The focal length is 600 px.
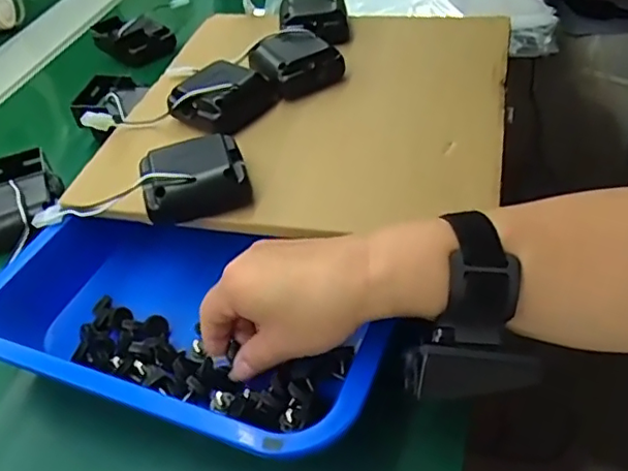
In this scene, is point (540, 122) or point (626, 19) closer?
point (626, 19)

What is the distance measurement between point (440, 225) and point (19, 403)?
0.951 ft

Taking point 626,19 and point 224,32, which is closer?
point 224,32

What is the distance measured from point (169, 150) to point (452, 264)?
8.78 inches

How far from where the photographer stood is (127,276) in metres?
0.439

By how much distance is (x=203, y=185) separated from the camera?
392mm

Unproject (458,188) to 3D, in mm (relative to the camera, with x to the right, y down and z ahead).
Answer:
(97, -32, 402)

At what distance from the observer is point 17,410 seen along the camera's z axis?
38.1 centimetres

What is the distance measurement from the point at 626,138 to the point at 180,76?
77.2 cm

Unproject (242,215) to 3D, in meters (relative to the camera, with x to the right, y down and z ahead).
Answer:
(-0.049, -0.014, 0.405)

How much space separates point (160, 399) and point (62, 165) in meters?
0.736

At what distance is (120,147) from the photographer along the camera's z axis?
19.39 inches

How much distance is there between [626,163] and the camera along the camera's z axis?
101.7 centimetres

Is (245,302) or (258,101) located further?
(258,101)

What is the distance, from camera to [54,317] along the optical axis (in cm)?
42.6

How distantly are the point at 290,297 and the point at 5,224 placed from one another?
292 millimetres

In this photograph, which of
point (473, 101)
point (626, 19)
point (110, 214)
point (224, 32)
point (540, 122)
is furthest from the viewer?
point (540, 122)

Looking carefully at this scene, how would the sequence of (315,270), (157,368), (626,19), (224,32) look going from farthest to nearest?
(626,19)
(224,32)
(157,368)
(315,270)

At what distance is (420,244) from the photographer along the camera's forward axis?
307 millimetres

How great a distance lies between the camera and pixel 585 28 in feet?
2.899

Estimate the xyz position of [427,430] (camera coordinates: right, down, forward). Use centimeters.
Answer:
(6.2, 10.6, 32.5)

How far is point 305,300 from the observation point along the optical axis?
11.92 inches

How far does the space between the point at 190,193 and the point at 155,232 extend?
5.9 centimetres
